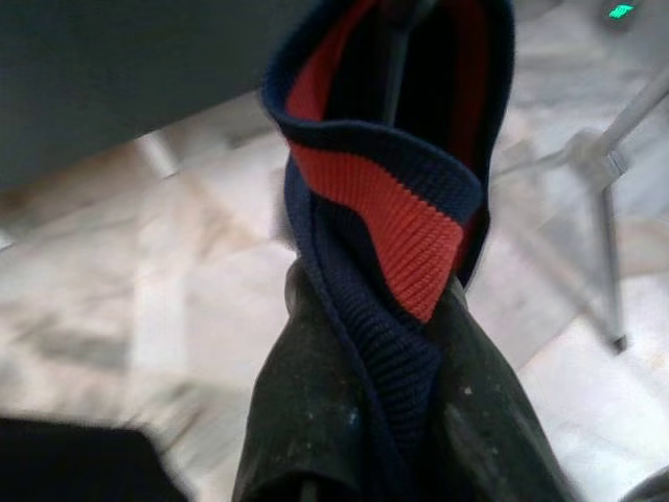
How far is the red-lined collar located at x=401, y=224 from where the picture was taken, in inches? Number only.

2.2

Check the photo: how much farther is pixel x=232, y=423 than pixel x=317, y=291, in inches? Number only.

26.0

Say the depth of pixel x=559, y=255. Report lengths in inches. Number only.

33.4

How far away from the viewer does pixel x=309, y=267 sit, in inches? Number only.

2.5

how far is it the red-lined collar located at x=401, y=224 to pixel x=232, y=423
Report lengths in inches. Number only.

29.9

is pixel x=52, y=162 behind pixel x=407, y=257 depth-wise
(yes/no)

Yes

